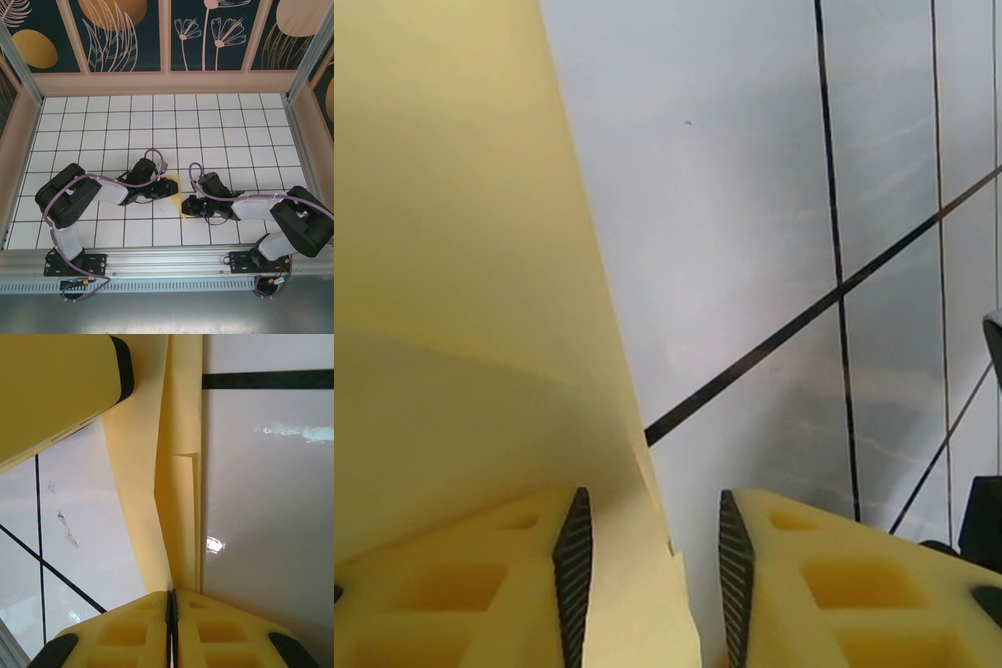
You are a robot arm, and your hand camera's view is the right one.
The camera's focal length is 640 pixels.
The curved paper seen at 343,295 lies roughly 5 cm from the fingertips.
